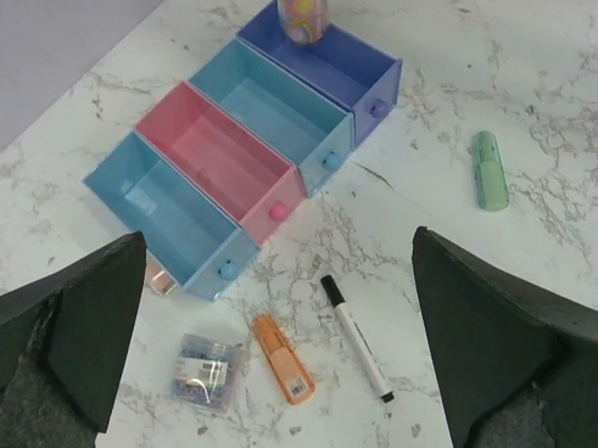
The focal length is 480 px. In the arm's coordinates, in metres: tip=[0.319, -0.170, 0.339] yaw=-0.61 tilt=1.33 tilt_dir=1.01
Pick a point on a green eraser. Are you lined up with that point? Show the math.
Green eraser: pixel (487, 164)
Going straight down, the gripper lands at: (351, 353)
Gap right in the picture ≈ 0.145 m
Gap up in the picture ≈ 0.172 m
Picture right, in the arm's axes = (cos(yaw), sin(yaw)) = (cos(-0.61), sin(-0.61)) = (0.820, -0.573)
Picture up, in the arm's axes = (-sin(yaw), cos(yaw)) = (0.573, 0.820)
Move = gap right · picture right + gap up · picture up = 0.145 · (0.820, -0.573) + 0.172 · (0.573, 0.820) = (0.217, 0.058) m
Target = tip + move = (0.319, -0.170) + (0.217, 0.058) = (0.536, -0.112) m
Length of the move = √(0.217² + 0.058²) = 0.225 m
Lined up (within 0.02 m)? 0.225 ≥ 0.02, so no
